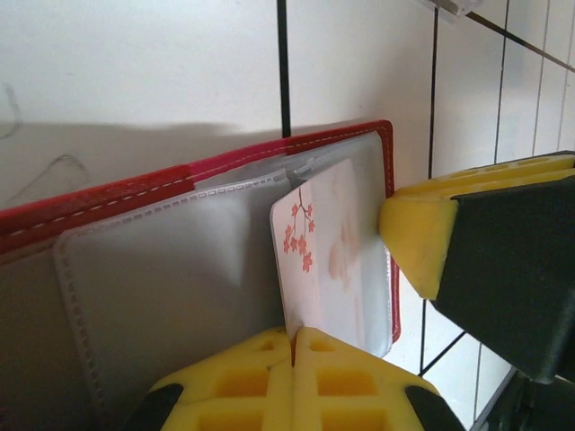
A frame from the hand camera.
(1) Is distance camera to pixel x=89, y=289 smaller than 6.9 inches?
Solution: yes
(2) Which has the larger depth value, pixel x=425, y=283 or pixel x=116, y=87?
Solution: pixel x=425, y=283
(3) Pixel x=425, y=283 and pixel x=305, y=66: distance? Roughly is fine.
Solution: approximately 3 inches
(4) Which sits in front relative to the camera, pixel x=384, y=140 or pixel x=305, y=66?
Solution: pixel x=305, y=66
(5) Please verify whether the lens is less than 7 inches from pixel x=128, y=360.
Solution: yes
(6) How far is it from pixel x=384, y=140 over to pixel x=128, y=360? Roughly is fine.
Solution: approximately 5 inches
